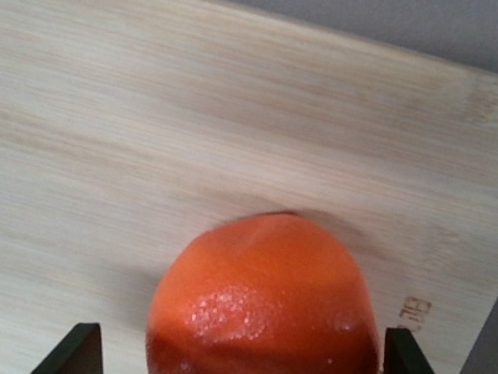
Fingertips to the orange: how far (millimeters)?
40 mm
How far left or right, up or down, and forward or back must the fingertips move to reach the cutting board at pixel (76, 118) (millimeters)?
Left: 60 mm, then up: 81 mm, then forward: 12 mm
